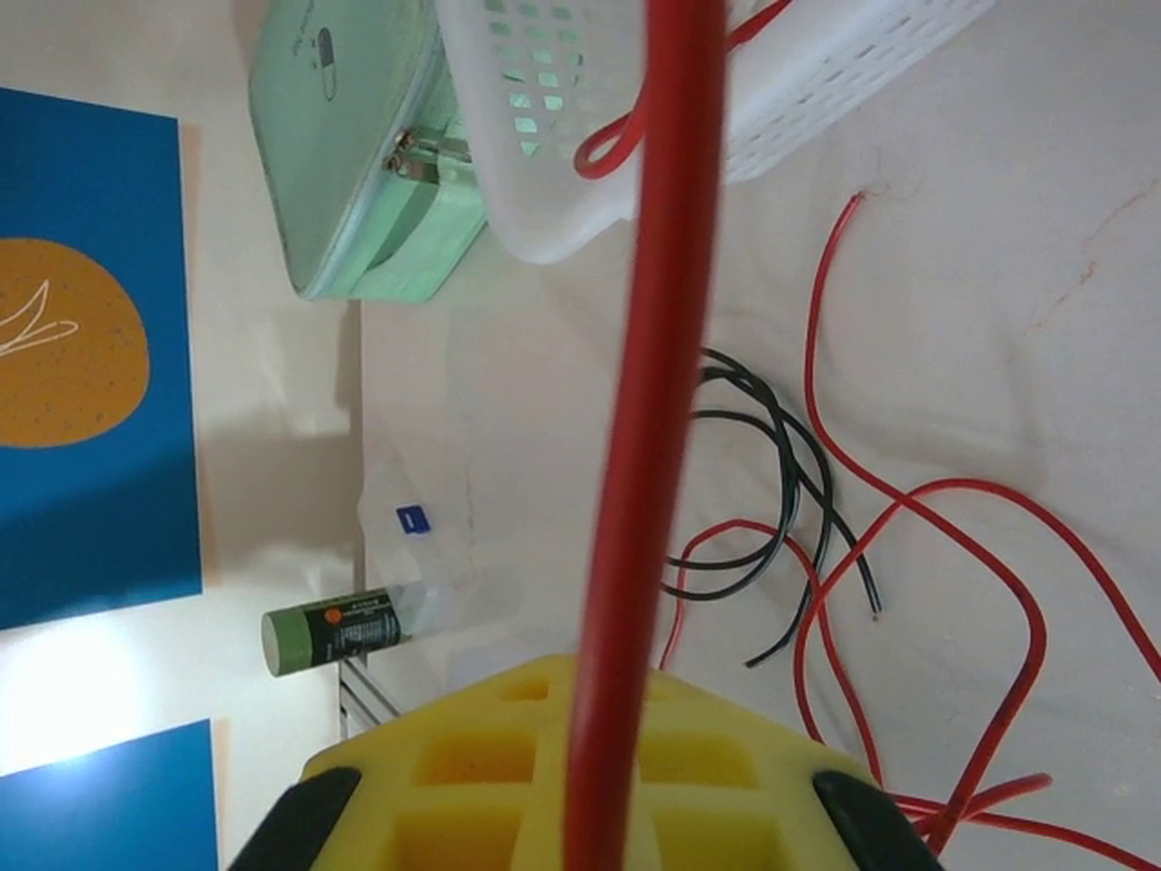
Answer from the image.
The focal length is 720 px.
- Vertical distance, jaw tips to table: 0.182 m
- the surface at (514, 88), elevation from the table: 0.091 m
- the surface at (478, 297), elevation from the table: 0.000 m
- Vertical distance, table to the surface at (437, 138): 0.064 m
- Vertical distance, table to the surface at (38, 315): 0.230 m
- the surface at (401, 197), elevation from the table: 0.069 m
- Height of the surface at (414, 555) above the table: 0.018 m
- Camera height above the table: 0.237 m
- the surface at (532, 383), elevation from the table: 0.000 m
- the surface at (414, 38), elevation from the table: 0.090 m
